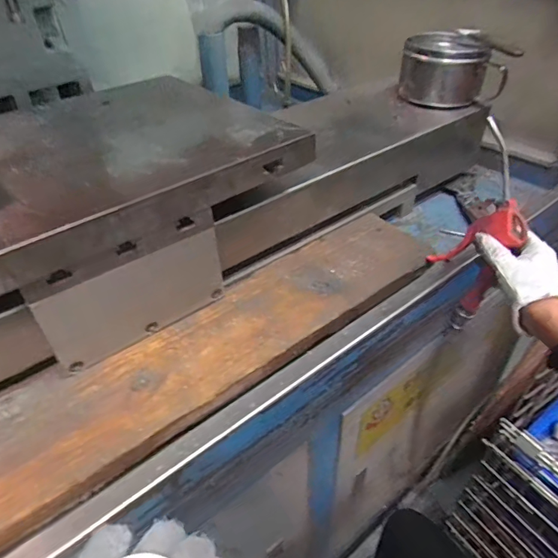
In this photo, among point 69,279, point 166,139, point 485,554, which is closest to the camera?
point 69,279

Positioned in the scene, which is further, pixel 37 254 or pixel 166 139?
pixel 166 139

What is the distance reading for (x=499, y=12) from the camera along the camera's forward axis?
0.747 m

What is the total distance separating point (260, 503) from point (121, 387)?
8.86 inches

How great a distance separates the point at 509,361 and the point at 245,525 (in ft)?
1.732

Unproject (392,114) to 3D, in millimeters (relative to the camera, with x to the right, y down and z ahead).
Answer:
(178, -257, 688)

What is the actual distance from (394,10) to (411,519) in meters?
0.924

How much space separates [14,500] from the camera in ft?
1.115

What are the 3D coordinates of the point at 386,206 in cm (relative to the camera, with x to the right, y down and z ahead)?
(16.3, -11.1, 66.8)

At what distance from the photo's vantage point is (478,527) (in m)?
0.817

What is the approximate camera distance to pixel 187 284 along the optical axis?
469 mm

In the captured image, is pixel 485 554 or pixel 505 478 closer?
pixel 505 478

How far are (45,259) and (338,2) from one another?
36.12 inches

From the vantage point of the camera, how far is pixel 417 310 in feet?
1.691

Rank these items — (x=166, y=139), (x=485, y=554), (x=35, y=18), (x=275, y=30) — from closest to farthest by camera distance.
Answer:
1. (x=166, y=139)
2. (x=35, y=18)
3. (x=485, y=554)
4. (x=275, y=30)

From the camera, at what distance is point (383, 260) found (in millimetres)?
547

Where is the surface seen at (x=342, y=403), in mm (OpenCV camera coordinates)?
(73, 142, 502)

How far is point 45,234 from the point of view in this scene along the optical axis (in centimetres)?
34.0

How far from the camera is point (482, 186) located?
775 mm

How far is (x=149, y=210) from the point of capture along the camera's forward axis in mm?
388

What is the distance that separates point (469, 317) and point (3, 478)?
49.3cm

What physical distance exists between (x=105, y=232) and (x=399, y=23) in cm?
79.7

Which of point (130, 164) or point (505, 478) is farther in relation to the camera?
point (505, 478)
